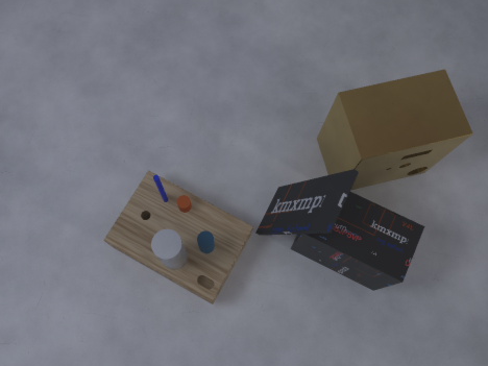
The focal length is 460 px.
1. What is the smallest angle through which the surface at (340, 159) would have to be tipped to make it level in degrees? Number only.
90
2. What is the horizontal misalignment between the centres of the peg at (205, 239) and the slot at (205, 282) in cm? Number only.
3.1
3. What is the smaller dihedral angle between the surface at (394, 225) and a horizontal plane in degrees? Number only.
0
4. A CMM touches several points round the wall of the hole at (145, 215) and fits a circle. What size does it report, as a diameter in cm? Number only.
0.9
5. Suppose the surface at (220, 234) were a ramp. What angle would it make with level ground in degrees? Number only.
0
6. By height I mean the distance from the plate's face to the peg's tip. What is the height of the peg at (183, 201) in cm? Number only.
1.5
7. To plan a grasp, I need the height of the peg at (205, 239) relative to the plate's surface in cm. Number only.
3.1
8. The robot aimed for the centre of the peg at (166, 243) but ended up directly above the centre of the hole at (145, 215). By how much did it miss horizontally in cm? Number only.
4.6
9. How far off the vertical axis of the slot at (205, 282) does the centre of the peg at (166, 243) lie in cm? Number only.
3.4
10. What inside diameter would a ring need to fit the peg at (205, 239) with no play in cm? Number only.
1.4
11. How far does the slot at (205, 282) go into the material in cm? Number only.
0.8
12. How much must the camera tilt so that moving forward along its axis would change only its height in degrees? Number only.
19
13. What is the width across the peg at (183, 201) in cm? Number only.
1.2
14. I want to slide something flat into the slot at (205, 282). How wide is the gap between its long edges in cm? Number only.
0.8
